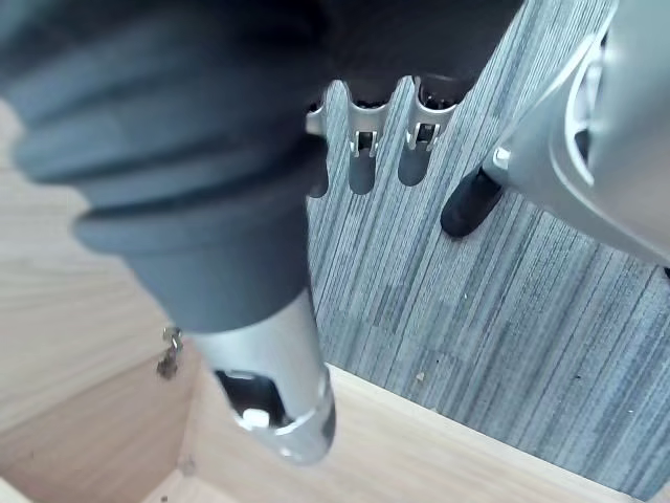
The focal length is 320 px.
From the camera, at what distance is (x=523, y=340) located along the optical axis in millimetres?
549

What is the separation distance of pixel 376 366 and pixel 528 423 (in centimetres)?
28.1

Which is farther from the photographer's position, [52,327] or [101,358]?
[101,358]

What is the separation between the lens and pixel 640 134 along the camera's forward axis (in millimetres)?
107

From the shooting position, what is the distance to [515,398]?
0.565 metres

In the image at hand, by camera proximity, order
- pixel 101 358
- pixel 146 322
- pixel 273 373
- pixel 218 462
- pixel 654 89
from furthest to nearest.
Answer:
pixel 218 462
pixel 146 322
pixel 101 358
pixel 654 89
pixel 273 373

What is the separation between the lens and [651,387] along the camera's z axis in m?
0.500

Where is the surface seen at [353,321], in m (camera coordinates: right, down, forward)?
(0.059, 0.116, 0.636)

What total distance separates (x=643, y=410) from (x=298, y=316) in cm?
72.9

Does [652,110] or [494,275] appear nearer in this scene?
[652,110]

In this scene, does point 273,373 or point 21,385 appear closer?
point 273,373

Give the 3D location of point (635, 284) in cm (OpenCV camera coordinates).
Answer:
(48.8, 3.3, 48.9)

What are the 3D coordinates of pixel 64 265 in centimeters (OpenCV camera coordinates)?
(-30.0, 0.3, 37.0)

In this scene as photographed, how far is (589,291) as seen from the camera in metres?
0.509

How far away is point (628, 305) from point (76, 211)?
2.592 feet

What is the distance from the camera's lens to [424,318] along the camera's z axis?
0.594 metres

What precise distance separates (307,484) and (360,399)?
8.45 inches

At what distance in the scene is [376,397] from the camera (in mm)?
604

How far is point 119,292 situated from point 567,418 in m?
0.749

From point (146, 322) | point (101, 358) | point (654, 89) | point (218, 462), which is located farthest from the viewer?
point (218, 462)

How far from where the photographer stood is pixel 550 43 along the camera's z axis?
1.578 feet

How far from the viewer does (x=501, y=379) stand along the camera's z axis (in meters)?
0.567

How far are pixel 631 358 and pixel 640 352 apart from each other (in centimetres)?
1.6
